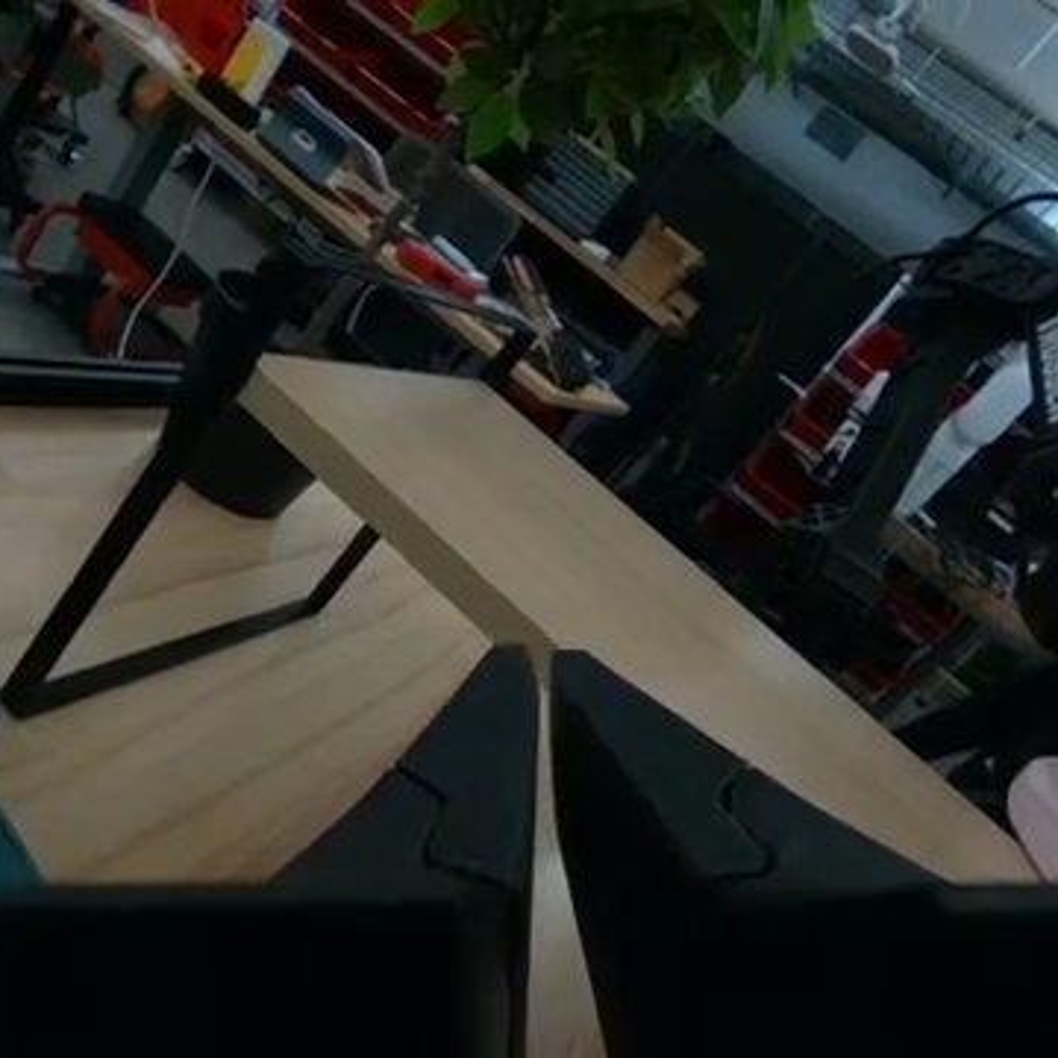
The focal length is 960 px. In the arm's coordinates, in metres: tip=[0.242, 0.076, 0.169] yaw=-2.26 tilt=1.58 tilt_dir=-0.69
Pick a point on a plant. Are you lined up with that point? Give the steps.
Plant: pixel (589, 69)
Where the gripper would land, going straight down: below the image
Error right in the image ≈ -0.028 m
Error up in the image ≈ 0.385 m
Image right, in the arm's axes = (cos(yaw), sin(yaw)) = (cos(-2.26), sin(-2.26)) = (-0.636, -0.772)
Image up, in the arm's axes = (-sin(yaw), cos(yaw)) = (0.772, -0.636)
Move = error right × image right + error up × image up = -0.028 × (-0.636, -0.772) + 0.385 × (0.772, -0.636) = (0.315, -0.223) m
Target = tip + move = (0.242, 0.076) + (0.315, -0.223) = (0.557, -0.147) m
Length of the move = √(0.315² + (-0.223)²) = 0.386 m
Lined up (within 0.02 m)? 0.386 ≥ 0.02, so no
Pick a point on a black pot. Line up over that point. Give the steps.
Black pot: pixel (251, 480)
Where the gripper would land, going straight down: below the image
Error right in the image ≈ -0.040 m
Error up in the image ≈ 0.398 m
Image right, in the arm's axes = (cos(yaw), sin(yaw)) = (cos(-2.26), sin(-2.26)) = (-0.636, -0.772)
Image up, in the arm's axes = (-sin(yaw), cos(yaw)) = (0.772, -0.636)
Move = error right × image right + error up × image up = -0.040 × (-0.636, -0.772) + 0.398 × (0.772, -0.636) = (0.333, -0.222) m
Target = tip + move = (0.242, 0.076) + (0.333, -0.222) = (0.575, -0.146) m
Length of the move = √(0.333² + (-0.222)²) = 0.400 m
Lined up before the move (within 0.02 m)? 0.400 ≥ 0.02, so no
